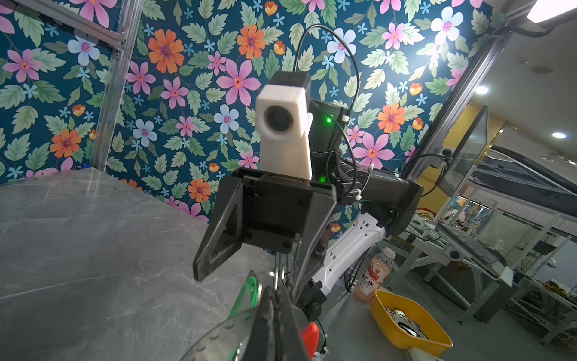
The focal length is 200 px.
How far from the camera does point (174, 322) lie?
39.6 centimetres

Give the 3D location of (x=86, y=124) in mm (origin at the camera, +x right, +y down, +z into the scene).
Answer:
(-610, -177, 646)

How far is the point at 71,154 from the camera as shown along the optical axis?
25.10 inches

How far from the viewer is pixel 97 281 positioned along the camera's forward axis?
1.290 ft

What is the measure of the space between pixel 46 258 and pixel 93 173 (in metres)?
0.362

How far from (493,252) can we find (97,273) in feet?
3.565

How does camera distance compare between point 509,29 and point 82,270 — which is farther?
point 509,29

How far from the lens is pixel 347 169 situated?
0.980 feet

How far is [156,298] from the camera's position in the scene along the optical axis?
416mm

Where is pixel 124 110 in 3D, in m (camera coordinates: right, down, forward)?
(-0.528, -0.236, 0.700)

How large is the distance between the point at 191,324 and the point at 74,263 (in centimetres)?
25.9

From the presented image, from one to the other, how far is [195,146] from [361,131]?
1.886 ft

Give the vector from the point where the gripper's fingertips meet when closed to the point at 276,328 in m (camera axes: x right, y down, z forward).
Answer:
(0.001, -0.004, -0.026)

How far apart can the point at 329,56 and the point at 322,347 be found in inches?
29.54

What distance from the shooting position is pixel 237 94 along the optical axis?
0.671 metres

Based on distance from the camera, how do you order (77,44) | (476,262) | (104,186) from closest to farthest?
(476,262) → (77,44) → (104,186)

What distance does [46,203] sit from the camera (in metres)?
0.488

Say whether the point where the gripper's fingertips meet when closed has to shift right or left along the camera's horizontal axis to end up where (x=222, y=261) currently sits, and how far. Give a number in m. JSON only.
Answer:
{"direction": "left", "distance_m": 0.042}

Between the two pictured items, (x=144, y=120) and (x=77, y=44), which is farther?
(x=144, y=120)

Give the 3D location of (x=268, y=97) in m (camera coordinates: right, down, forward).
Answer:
(-0.006, -0.056, 0.143)

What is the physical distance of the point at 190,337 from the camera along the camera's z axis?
386 millimetres

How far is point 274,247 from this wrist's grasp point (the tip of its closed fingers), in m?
0.105

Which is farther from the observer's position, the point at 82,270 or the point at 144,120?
the point at 144,120

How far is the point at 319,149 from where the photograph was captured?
24.6 cm

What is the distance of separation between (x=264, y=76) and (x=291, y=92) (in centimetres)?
57.5

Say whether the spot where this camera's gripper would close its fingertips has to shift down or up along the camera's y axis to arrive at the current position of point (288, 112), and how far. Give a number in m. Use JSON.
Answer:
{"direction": "up", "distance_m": 0.099}

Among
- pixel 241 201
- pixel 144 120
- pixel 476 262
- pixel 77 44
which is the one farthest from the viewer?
pixel 144 120
